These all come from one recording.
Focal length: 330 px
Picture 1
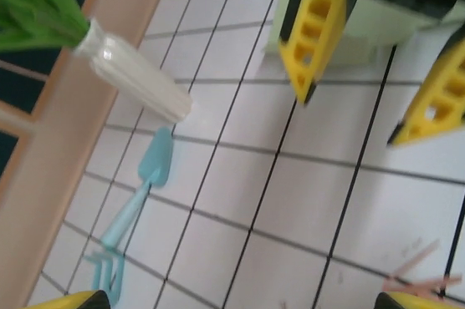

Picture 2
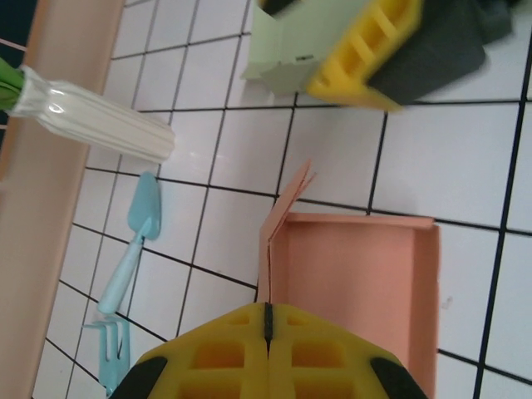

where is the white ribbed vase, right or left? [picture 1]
left

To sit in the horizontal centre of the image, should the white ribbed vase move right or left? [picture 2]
right

